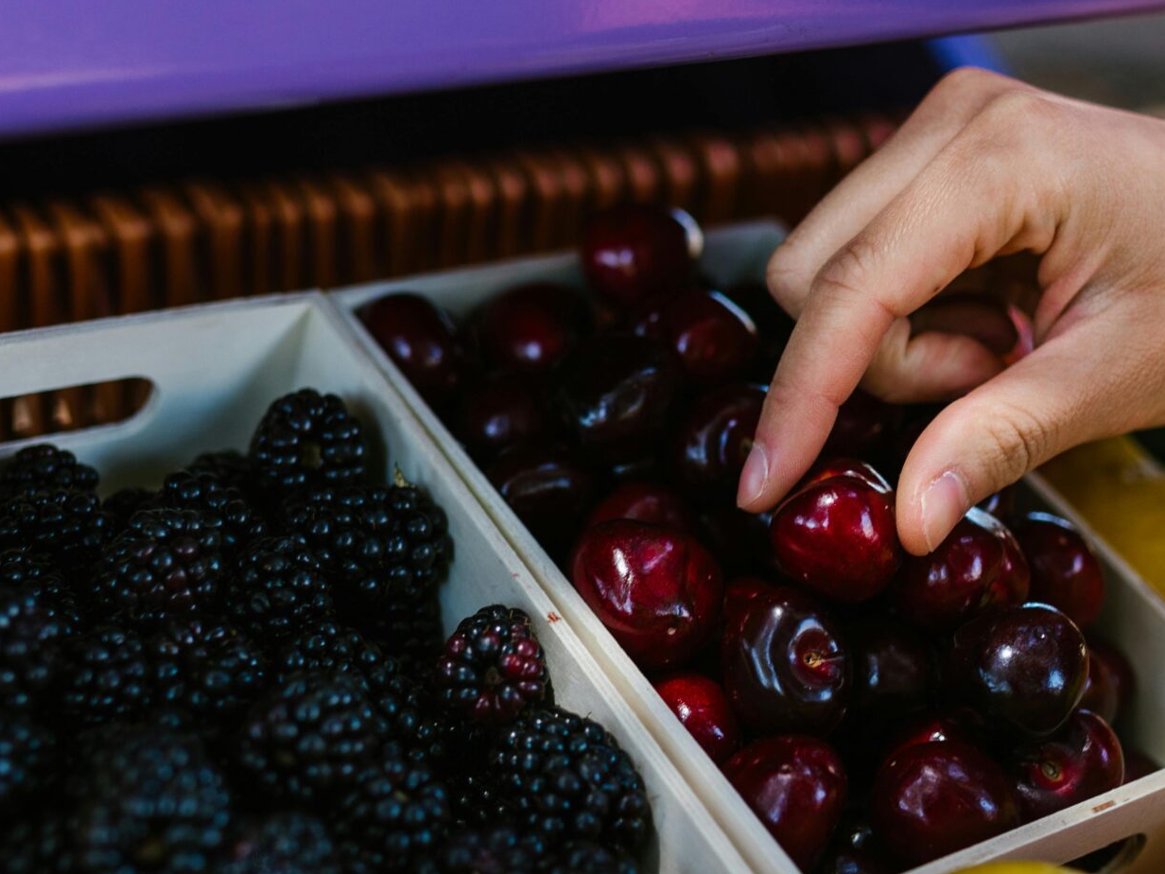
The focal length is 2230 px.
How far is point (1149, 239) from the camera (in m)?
0.41
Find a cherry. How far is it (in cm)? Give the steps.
Position in the image: (649, 589)
Opposite edges: (585, 533), (706, 640)
Size in the image = √((706 - 585)² + (640 - 533)²) = 162 px
Real size ≈ 2.8 cm
Distance from the camera = focal length · real size / size in the image = 2230 · 2.8 / 162 = 38.5 cm
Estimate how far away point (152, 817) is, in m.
0.32
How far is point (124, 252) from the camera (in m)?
0.45
